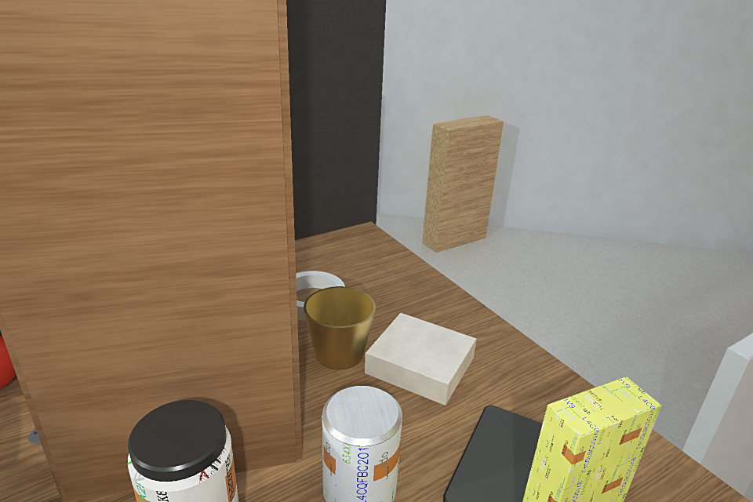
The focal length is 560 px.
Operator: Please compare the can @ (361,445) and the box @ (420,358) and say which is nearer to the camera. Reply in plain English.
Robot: Looks like the can.
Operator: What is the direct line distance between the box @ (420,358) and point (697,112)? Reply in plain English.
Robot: Best guess: 267 cm.
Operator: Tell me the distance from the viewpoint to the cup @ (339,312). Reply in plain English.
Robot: Approximately 76 cm.
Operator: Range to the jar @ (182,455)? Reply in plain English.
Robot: Maybe 42 cm.
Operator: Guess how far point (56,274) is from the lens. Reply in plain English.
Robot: About 43 cm from the camera.
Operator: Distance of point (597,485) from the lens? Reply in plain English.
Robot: Around 47 cm.
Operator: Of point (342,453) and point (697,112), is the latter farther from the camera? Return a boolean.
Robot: True
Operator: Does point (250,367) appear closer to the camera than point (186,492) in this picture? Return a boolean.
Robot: False
